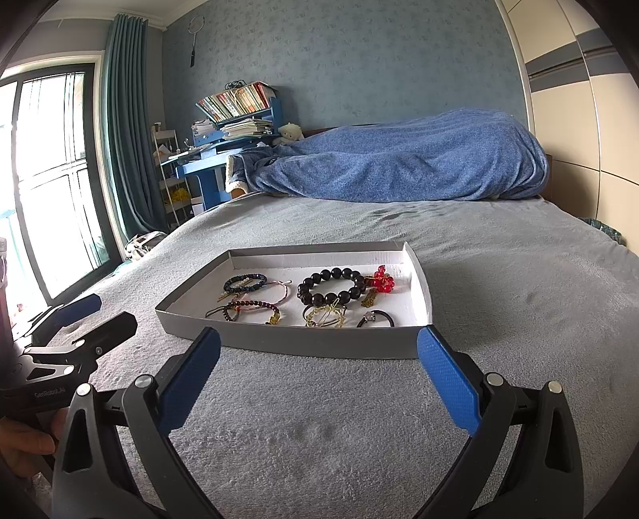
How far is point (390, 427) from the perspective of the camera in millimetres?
135

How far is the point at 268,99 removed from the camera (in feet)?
4.709

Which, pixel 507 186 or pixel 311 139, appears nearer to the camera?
pixel 507 186

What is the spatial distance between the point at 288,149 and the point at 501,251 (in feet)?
3.801

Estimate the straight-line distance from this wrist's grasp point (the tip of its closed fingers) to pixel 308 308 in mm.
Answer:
149

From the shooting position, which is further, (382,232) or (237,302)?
(382,232)

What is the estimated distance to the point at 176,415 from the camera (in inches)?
2.37

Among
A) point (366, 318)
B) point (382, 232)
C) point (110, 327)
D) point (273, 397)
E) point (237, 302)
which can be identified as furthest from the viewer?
point (382, 232)

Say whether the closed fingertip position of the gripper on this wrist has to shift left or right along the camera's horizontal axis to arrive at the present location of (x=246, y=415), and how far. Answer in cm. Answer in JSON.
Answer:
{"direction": "left", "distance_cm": 5.4}

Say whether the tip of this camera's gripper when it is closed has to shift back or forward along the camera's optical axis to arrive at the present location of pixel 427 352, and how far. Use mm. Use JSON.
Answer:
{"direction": "back", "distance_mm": 37}

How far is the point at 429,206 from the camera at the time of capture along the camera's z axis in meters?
0.678

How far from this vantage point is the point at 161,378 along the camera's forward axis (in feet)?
0.215

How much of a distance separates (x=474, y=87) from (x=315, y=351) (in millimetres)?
1941

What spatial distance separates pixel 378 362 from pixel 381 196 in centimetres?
77.0

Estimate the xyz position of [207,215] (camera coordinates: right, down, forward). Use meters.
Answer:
(-0.361, -0.154, 0.746)

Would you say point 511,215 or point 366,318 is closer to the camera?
point 366,318

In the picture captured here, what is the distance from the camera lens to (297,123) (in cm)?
160.9

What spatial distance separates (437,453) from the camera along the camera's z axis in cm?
10.6

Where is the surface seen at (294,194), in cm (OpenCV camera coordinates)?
(-9.0, -28.2, 100.3)

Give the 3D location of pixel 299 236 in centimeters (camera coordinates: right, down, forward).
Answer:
(-3.7, -5.4, 52.6)

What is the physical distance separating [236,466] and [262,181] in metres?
1.034

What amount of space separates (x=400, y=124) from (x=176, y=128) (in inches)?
80.21

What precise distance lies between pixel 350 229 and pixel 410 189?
1.434ft

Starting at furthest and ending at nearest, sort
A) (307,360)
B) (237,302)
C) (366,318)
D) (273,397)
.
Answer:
1. (237,302)
2. (366,318)
3. (307,360)
4. (273,397)

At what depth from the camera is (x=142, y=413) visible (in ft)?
0.154

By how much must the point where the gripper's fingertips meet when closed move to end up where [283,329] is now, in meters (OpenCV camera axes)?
(-0.028, 0.020, 0.069)

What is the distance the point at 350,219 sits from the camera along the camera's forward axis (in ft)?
1.985
